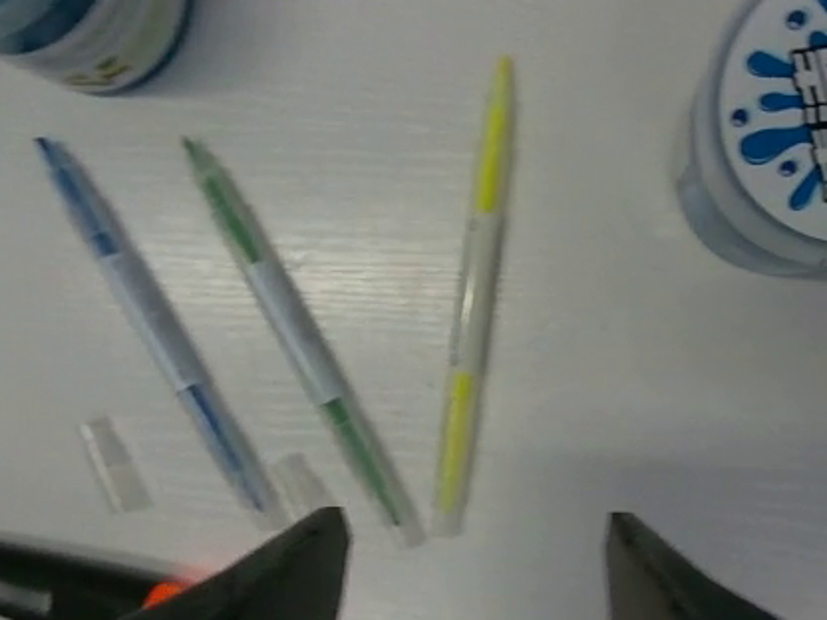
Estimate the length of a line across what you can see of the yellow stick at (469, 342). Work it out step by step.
Actual size ≈ 14.6 cm
Opposite edges: (444, 533), (508, 59)
Apparent size = √((508 - 444)² + (533 - 59)²) = 478 px
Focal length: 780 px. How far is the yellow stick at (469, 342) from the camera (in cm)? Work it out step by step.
Depth = focal length · actual size / apparent size = 780 · 14.6 / 478 = 23.8 cm
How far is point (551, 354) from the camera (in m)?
0.24
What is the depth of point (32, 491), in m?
0.27
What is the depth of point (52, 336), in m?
0.26
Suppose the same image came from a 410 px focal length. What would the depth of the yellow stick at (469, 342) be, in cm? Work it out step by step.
Depth = focal length · actual size / apparent size = 410 · 14.6 / 478 = 12.5 cm
